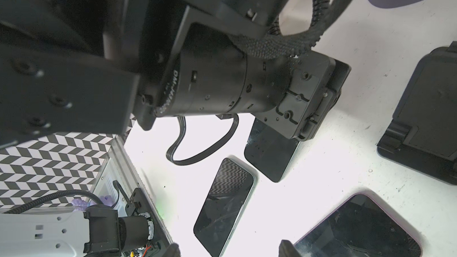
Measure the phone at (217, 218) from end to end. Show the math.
Physical size ≈ 14.6 cm
Opposite edges: (205, 248), (241, 166)
Apparent size = sqrt((241 - 205)^2 + (248 - 166)^2) = 90 px
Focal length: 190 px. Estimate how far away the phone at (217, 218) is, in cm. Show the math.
Distance = focal length * physical size / apparent size = 190 * 14.6 / 90 = 30.8 cm
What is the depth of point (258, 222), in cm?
28.0
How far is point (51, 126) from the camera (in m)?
0.072
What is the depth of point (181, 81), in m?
0.091
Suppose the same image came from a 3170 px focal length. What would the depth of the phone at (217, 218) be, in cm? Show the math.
Distance = focal length * physical size / apparent size = 3170 * 14.6 / 90 = 514.2 cm
